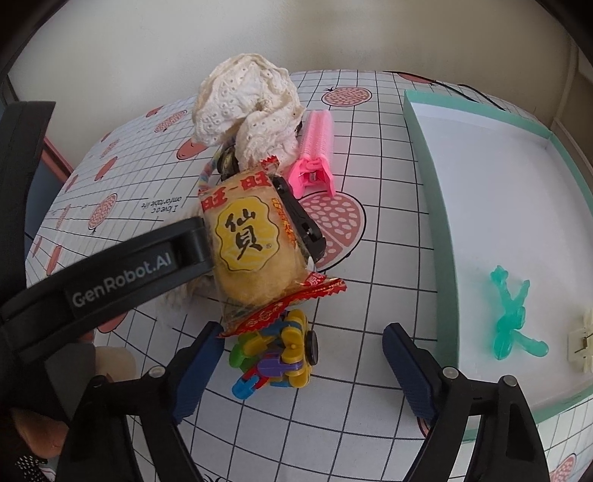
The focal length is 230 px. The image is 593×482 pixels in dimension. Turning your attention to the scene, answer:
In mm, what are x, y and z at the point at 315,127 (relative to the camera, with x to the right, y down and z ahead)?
(16, -100, 188)

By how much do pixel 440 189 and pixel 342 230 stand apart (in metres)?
0.07

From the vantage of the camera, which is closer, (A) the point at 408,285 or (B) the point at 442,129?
(A) the point at 408,285

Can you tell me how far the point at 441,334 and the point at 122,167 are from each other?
0.48 m

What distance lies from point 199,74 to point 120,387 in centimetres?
62.6

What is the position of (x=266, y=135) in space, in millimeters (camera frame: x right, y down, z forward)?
(-19, -67, 136)

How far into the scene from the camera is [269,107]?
153mm

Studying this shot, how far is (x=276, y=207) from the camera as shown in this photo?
107 mm

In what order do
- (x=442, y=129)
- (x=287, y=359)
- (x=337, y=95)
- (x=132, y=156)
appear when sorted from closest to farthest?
(x=287, y=359) < (x=442, y=129) < (x=337, y=95) < (x=132, y=156)

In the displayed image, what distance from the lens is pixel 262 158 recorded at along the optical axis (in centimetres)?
14.1

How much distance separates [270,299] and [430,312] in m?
0.09

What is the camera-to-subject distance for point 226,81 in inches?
4.38

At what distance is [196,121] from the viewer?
123 mm

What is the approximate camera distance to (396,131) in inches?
8.01

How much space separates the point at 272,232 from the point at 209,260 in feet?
0.11

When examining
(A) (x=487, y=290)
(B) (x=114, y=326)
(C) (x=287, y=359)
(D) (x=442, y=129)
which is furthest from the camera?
(D) (x=442, y=129)

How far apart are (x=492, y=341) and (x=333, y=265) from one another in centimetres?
11.5

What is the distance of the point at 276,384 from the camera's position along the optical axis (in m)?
0.09

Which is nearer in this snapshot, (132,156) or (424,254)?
(424,254)

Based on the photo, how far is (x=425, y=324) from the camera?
0.366 feet

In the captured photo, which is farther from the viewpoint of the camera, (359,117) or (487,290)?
(359,117)

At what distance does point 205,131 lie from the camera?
0.13 meters

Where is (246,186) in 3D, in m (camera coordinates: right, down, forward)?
(-0.026, -0.029, 0.118)
